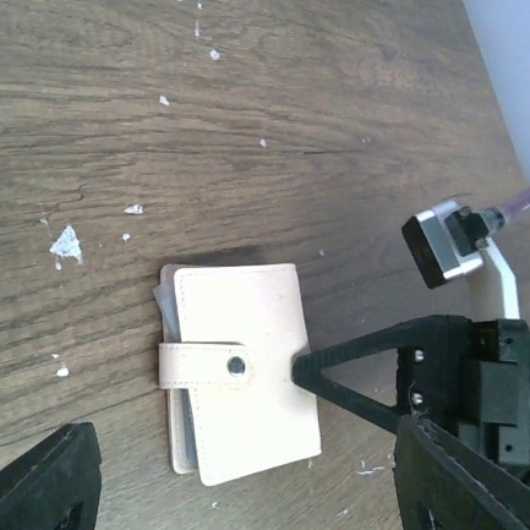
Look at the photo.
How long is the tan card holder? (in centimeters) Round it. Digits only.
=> 10
